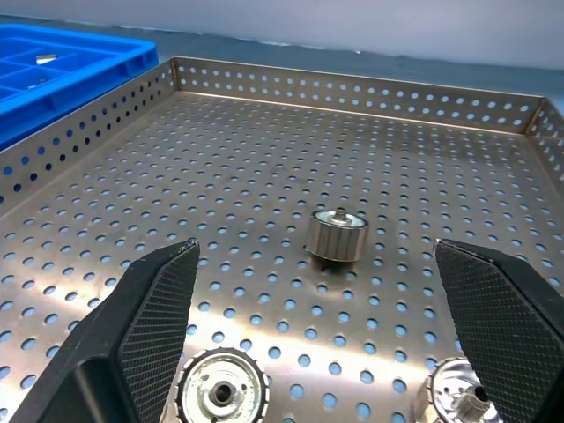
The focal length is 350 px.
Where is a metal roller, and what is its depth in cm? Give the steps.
Location: (337, 233)
Opposite edges: (309, 228), (364, 242)
Size in pixels = sqrt((364 - 309)^2 + (242 - 228)^2) = 57 px
Actual size: about 3.4 cm
Distance from the camera = focal length * actual size / size in pixels = 350 * 3.4 / 57 = 20.9 cm
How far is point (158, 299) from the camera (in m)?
0.072
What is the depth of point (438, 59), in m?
0.550
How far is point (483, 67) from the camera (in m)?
0.535
